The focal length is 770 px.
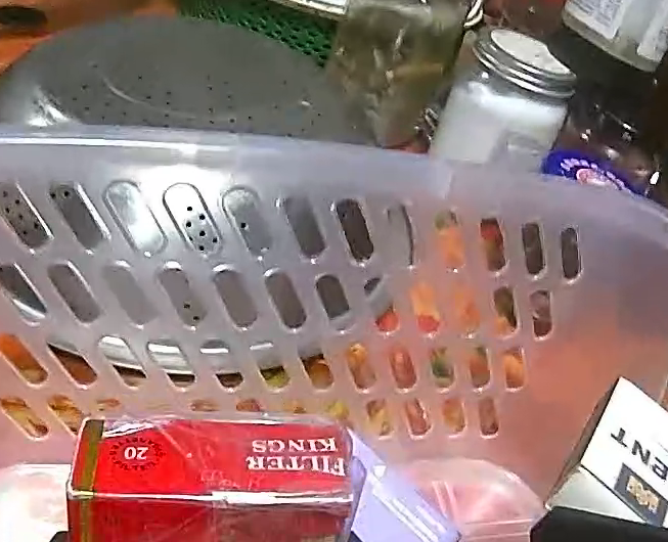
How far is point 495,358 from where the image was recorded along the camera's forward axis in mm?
278

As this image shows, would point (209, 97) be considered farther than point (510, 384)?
Yes

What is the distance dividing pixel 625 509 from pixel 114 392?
0.537ft

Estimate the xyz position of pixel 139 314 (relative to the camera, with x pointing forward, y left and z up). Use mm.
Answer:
(226, 59, -13)

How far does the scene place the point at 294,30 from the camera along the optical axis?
1.669 ft

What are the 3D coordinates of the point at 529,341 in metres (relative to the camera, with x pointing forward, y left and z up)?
(0.277, -0.073, -0.024)

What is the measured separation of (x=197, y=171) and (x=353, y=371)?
96 mm

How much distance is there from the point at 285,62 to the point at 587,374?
22.2cm

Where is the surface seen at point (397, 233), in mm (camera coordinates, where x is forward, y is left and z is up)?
(235, -20, 12)

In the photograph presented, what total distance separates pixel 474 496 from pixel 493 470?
15 millimetres

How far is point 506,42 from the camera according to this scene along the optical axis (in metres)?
0.420

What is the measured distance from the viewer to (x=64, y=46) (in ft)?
1.168

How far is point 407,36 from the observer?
44.8 cm

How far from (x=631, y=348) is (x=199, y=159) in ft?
0.561

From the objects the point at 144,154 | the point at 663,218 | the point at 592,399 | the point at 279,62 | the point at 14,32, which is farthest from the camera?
the point at 14,32

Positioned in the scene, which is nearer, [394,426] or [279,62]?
[394,426]

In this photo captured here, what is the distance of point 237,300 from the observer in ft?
0.763

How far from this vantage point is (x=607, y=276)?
26.4 centimetres

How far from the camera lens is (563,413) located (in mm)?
290

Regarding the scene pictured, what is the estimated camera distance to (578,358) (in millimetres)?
280

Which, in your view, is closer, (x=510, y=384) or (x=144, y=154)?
(x=144, y=154)

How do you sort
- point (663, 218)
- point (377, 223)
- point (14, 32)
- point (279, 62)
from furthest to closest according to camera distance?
1. point (14, 32)
2. point (279, 62)
3. point (663, 218)
4. point (377, 223)

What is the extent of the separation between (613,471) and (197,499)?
9.9cm
